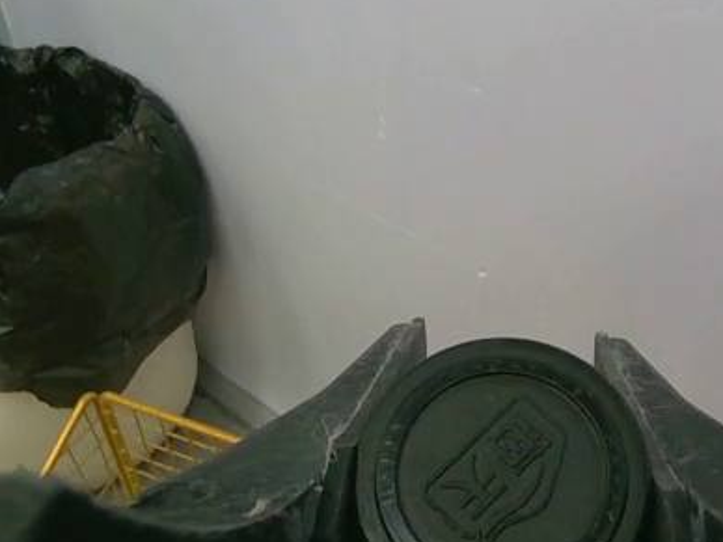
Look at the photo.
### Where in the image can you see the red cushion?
not in frame

